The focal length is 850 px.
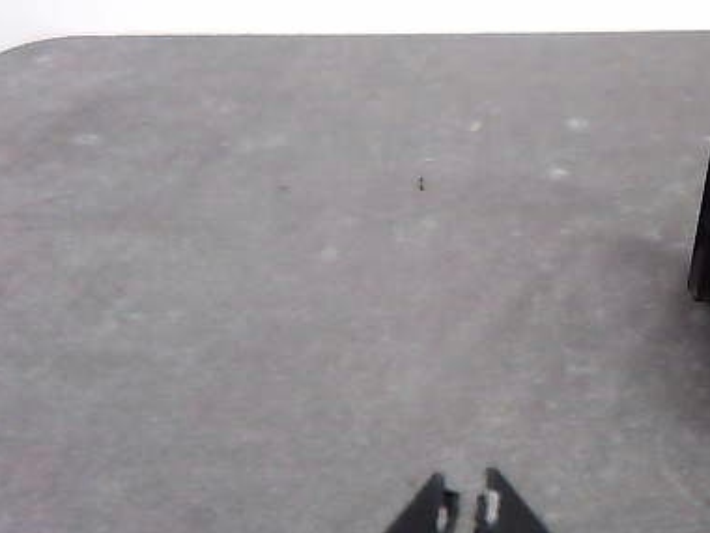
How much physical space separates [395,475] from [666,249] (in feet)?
0.625

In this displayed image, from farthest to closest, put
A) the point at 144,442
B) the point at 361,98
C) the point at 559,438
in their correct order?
the point at 361,98
the point at 144,442
the point at 559,438

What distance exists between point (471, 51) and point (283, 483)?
46.3cm

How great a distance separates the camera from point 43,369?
1.162 feet

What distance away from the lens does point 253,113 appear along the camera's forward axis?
0.579m

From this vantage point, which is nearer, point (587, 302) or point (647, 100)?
point (587, 302)

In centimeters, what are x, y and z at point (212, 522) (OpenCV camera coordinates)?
(-4.5, 8.1, 27.5)

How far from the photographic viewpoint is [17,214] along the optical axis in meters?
0.473

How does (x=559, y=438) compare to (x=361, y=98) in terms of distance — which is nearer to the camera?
(x=559, y=438)

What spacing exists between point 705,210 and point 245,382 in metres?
0.201

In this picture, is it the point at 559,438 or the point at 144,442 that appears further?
the point at 144,442

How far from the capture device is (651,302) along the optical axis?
0.356m

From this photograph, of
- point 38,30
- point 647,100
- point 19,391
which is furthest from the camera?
point 38,30

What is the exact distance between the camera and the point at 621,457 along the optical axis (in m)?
0.280

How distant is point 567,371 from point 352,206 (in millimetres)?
172

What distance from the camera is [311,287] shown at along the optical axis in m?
0.390

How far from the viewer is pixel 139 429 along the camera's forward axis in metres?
0.317

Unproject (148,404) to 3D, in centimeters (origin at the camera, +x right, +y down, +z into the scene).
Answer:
(-7.6, 5.2, 32.9)

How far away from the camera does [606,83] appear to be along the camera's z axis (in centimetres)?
58.7

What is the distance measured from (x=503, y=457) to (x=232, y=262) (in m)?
0.181

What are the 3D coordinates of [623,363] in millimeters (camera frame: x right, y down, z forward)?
(105, 38, 322)

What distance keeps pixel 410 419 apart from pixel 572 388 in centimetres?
6.3

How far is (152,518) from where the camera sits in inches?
10.98
